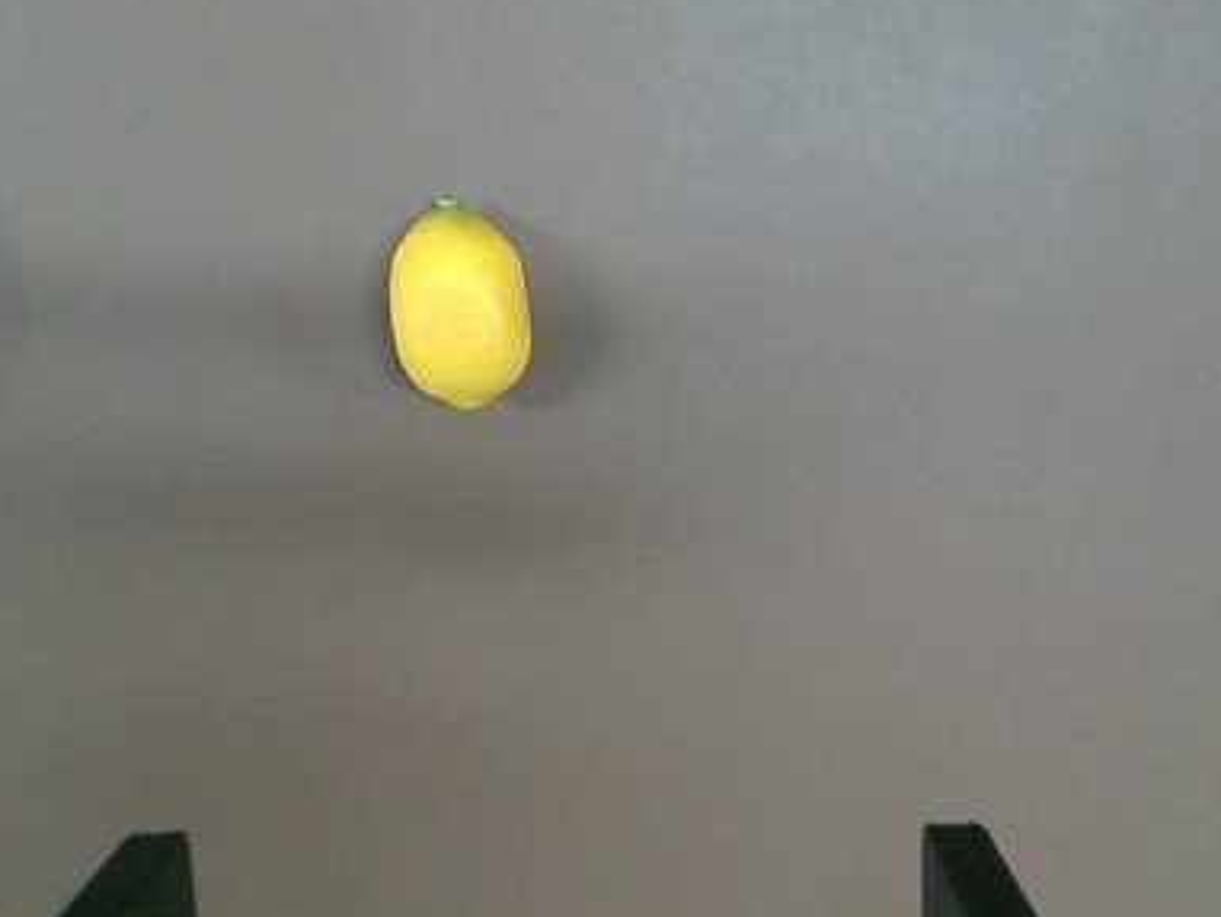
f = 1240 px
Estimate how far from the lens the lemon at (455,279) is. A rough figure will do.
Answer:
53 cm.
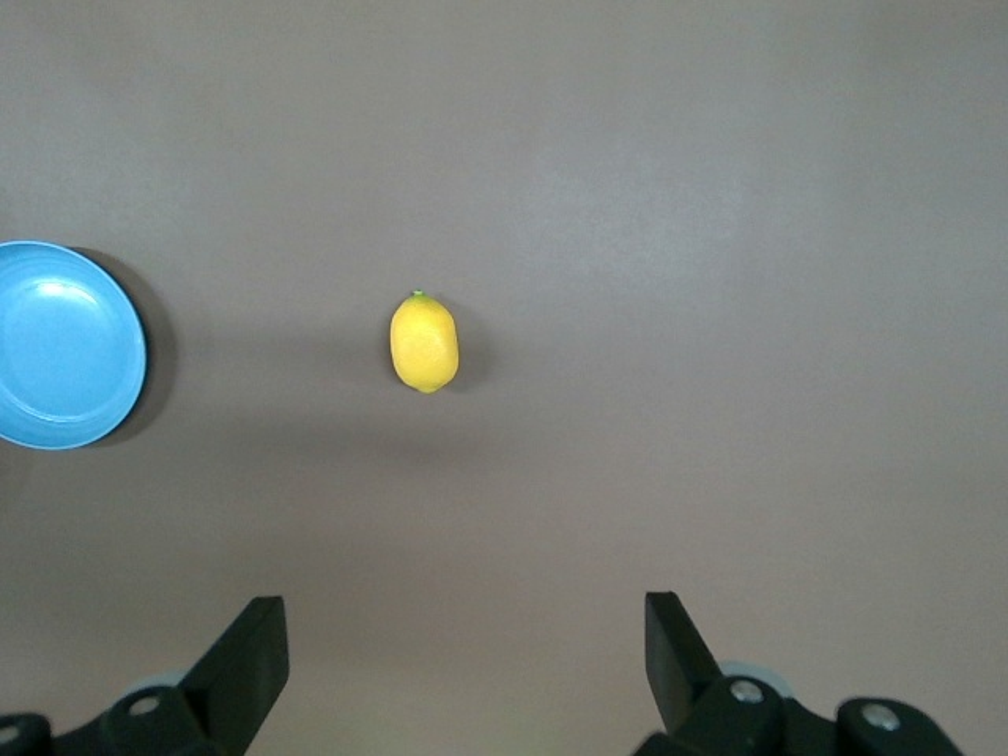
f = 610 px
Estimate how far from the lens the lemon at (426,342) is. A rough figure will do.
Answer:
54 cm.
